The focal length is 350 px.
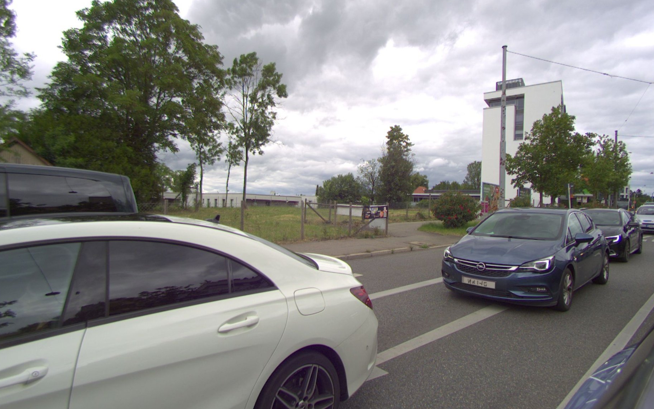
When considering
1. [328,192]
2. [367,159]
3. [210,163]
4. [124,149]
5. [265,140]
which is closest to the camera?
[124,149]

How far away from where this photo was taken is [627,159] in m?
44.0

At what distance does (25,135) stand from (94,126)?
3.40 metres

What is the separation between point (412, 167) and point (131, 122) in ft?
165

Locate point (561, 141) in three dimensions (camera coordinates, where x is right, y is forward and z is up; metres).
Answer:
(16.63, 25.59, 4.26)

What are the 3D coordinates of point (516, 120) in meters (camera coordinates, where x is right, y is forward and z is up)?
(37.79, 71.85, 16.05)

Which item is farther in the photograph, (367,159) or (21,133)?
(367,159)

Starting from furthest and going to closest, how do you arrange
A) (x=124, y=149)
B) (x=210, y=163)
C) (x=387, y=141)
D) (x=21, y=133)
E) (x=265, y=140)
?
(x=387, y=141), (x=210, y=163), (x=265, y=140), (x=124, y=149), (x=21, y=133)

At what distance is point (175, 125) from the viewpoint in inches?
1080

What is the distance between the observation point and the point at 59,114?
69.3ft

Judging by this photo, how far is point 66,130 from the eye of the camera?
19888mm

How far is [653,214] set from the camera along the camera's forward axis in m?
20.0

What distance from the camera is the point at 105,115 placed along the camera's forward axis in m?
24.1

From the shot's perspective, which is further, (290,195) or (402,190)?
(290,195)

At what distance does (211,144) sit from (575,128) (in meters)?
32.6

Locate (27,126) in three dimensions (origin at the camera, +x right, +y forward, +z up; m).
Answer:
(-17.70, 20.39, 4.42)

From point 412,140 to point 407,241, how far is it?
189 ft

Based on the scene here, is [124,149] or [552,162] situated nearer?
[124,149]

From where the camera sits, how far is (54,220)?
1538mm

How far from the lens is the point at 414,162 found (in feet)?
194

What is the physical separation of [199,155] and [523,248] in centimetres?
3696

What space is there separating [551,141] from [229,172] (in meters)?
30.9

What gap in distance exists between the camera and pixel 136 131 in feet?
79.4
